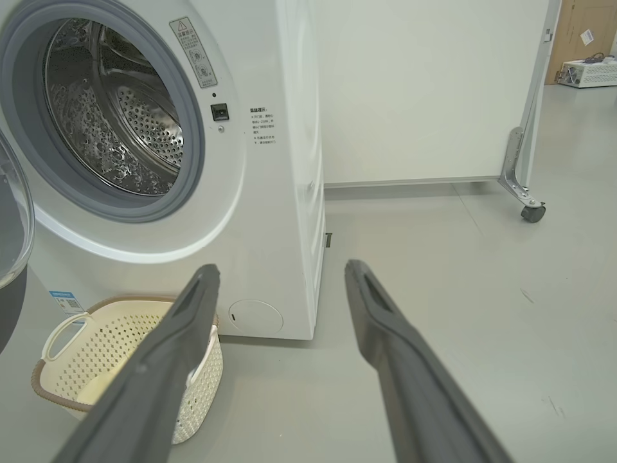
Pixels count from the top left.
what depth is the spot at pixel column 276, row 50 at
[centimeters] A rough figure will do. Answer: Roughly 36 centimeters.
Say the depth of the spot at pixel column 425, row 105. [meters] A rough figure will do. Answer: Roughly 0.98 meters.
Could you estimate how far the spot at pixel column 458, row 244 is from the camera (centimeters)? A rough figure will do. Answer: Roughly 92 centimeters.
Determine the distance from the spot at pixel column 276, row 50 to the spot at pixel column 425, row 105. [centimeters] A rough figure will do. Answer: Roughly 75 centimeters.
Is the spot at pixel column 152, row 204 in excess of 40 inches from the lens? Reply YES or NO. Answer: NO.
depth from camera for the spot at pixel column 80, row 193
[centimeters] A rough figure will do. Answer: Roughly 52 centimeters.
